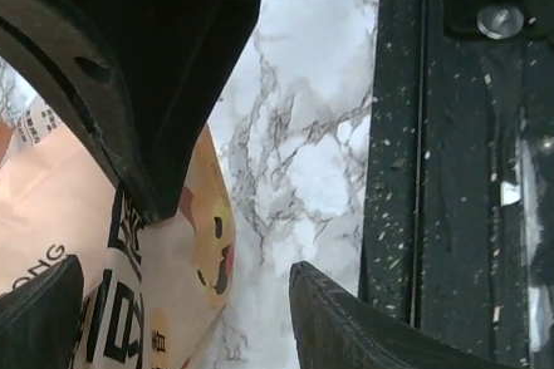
Relative to the camera, the brown paper bag located at x=156, y=279 sits at a depth of 17.4 cm.
Relative to the end effector, the brown paper bag located at x=156, y=279 falls on the left.
